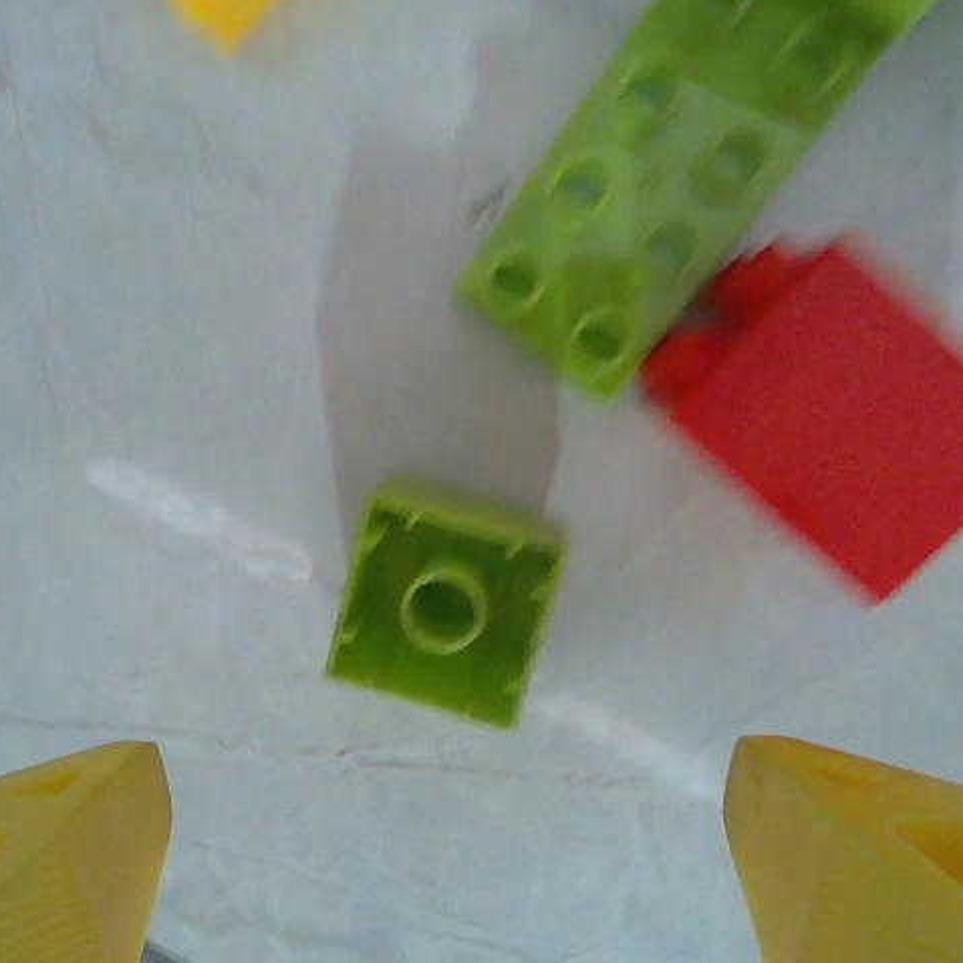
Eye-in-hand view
Versus the green strip, is the lime square brick located at (448, 601) further right or further left in the image? Answer: left
Considering only the image's vertical axis, to reach the green strip, which way does the blurred red brick located at (843, 418) need to move? Answer: up
Would the fingers be to the right of the blurred red brick located at (843, 418) in this picture? Answer: Nope.
Using the blurred red brick located at (843, 418) as the origin, is the lime square brick located at (448, 601) up or down along the image's vertical axis? Answer: down
Would moving the gripper ahead by 6 centimeters leave its fingertips short of the blurred red brick located at (843, 418)? Answer: Nope.
